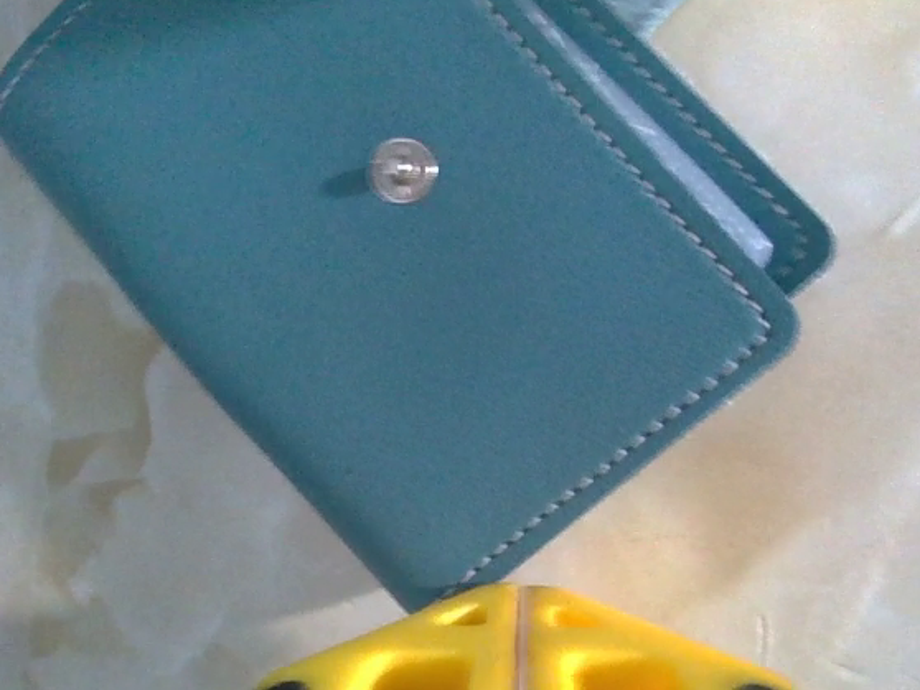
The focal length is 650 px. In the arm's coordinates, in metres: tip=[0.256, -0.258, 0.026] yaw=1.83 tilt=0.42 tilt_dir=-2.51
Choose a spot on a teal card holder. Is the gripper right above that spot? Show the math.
Teal card holder: at (414, 312)
Spot straight below the gripper: (536, 581)
Error right in the picture: about -0.014 m
Error up in the picture: about 0.044 m
Picture right, in the arm's axes = (cos(yaw), sin(yaw)) = (cos(1.83), sin(1.83)) = (-0.256, 0.967)
Picture up, in the arm's axes = (-sin(yaw), cos(yaw)) = (-0.967, -0.256)
Move = error right * picture right + error up * picture up = -0.014 * (-0.256, 0.967) + 0.044 * (-0.967, -0.256) = (-0.039, -0.025) m
Target = tip + move = (0.256, -0.258) + (-0.039, -0.025) = (0.217, -0.283) m
Distance to move = sqrt((-0.039)^2 + (-0.025)^2) = 0.046 m
Lined up (within 0.02 m)? 0.046 >= 0.02, so no
